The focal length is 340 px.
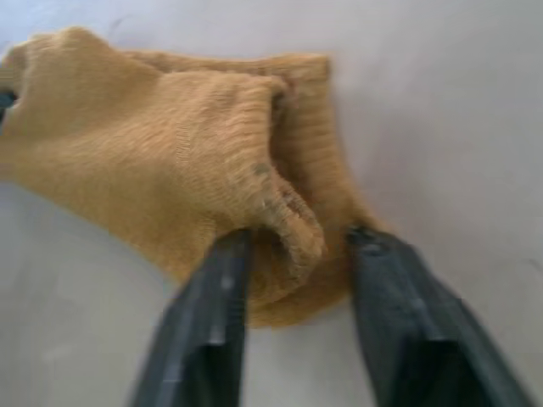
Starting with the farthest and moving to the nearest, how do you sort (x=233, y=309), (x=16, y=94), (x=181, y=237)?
(x=16, y=94) → (x=181, y=237) → (x=233, y=309)

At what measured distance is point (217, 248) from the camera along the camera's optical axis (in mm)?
78

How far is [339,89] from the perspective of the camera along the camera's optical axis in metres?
0.118

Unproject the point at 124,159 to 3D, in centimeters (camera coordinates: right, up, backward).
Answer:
(-4.6, 1.4, -10.8)

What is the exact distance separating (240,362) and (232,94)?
2.80 inches

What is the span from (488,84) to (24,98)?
0.166 metres

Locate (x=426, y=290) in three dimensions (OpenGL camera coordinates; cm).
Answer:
(3.1, -1.7, -6.6)

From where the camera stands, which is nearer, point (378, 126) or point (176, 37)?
point (378, 126)

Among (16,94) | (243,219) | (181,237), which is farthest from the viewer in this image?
(16,94)

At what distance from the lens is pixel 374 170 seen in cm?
10.8

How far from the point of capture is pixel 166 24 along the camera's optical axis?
167mm

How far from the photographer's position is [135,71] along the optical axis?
12.7 centimetres

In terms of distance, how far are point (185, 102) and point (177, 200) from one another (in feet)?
0.106

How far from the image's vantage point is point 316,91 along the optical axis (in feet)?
0.341

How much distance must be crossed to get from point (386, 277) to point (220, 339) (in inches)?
1.43

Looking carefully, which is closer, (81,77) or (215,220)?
(215,220)

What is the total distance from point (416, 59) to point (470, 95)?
0.021 metres

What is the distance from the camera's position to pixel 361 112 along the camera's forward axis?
113 mm

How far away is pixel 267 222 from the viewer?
8.4 cm

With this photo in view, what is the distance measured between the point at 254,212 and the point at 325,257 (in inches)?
0.97

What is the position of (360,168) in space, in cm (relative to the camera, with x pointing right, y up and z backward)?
(3.1, 1.2, -11.0)

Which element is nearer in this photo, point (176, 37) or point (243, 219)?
point (243, 219)

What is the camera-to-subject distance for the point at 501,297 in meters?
0.089
